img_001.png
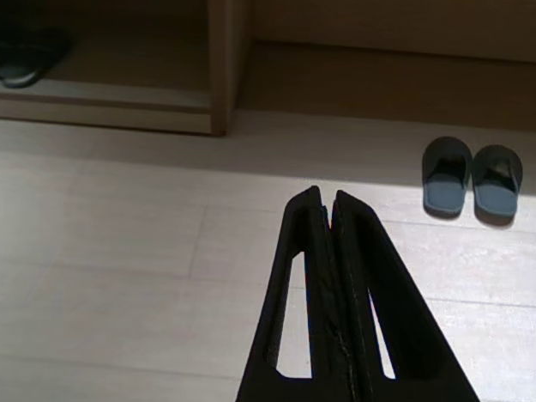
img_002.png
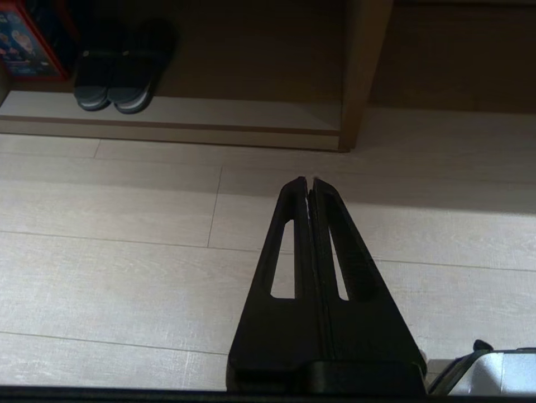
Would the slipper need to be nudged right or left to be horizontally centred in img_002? right
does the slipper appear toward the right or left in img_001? right
